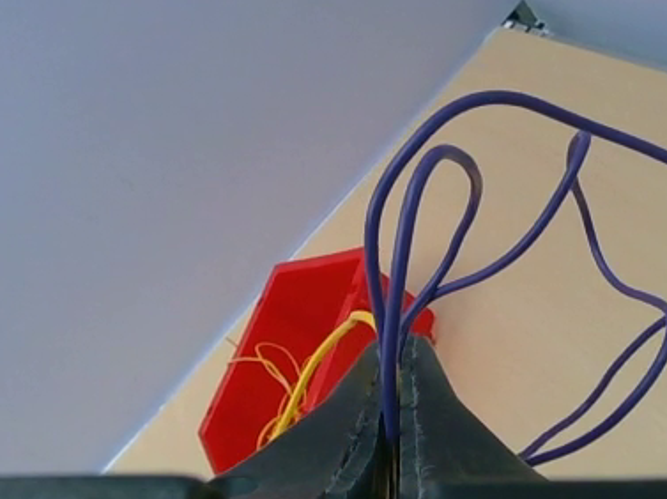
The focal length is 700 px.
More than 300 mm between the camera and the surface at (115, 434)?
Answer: yes
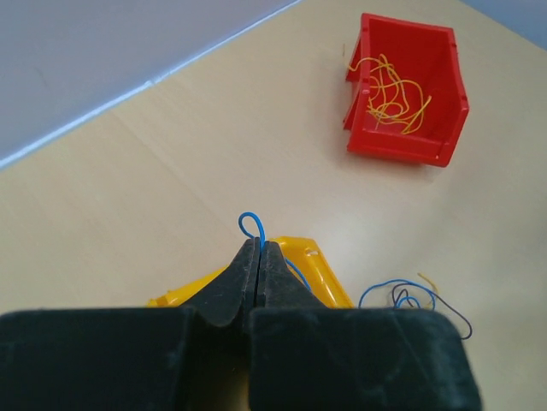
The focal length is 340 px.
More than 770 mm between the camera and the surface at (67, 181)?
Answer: no
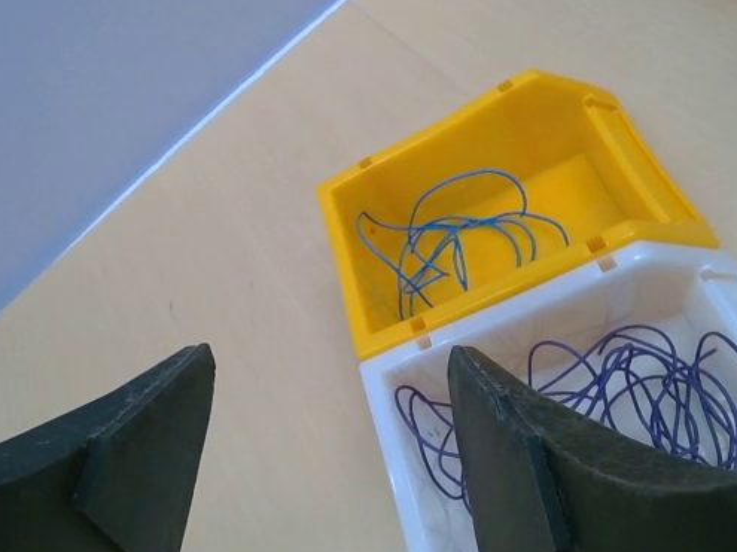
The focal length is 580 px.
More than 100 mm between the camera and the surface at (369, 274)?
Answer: yes
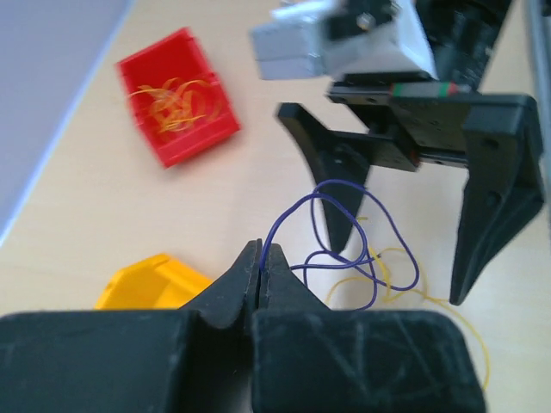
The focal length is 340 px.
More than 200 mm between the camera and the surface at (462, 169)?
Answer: yes
